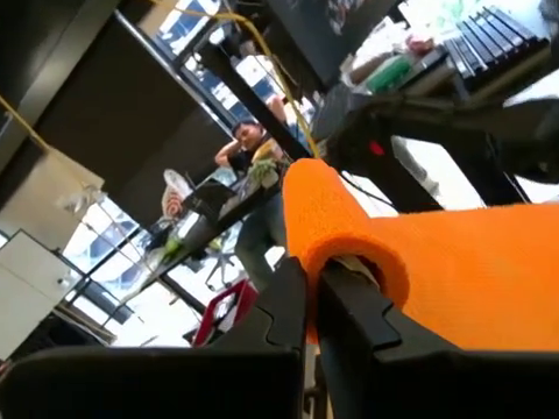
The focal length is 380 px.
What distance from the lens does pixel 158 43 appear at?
3.31m

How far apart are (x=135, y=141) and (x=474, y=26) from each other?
10.798 ft

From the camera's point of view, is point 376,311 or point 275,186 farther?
point 275,186

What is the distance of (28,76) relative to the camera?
3.41m

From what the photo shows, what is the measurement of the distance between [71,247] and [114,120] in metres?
1.69

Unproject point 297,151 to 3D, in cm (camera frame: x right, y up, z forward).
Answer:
(4.9, 15.8, 103.9)

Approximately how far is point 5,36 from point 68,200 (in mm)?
1623

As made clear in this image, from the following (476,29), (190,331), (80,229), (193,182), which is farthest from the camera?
(80,229)

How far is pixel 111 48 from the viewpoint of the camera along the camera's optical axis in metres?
3.29

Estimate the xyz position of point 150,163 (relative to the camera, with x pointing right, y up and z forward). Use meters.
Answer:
(-1.292, 0.460, 3.762)

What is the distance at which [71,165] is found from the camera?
12.589 ft

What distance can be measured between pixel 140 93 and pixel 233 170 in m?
1.26

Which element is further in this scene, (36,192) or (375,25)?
(36,192)

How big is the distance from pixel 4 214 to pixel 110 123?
178.2 cm

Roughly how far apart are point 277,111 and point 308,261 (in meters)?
0.98

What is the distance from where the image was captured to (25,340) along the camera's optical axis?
3.86 meters

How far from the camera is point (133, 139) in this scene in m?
3.66

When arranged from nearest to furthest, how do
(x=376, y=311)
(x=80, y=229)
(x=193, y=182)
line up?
(x=376, y=311), (x=193, y=182), (x=80, y=229)

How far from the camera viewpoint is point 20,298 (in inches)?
155.80

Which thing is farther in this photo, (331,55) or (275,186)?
(275,186)

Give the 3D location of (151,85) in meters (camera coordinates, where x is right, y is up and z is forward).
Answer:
(-1.163, 1.129, 3.414)

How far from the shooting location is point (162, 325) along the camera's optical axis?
4.02 meters

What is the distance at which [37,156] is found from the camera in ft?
12.51
